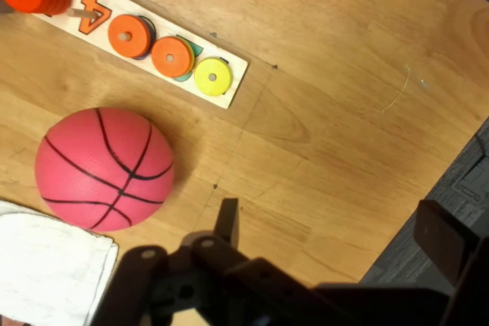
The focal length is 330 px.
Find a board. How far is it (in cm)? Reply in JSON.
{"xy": [88, 28], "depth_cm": 31.6}
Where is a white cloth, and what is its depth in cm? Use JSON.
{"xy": [44, 261], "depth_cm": 43.1}
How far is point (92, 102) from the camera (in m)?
0.35
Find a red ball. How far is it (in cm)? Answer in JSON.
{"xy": [104, 160], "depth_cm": 26.8}
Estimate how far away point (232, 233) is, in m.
0.13
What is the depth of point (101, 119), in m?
0.28
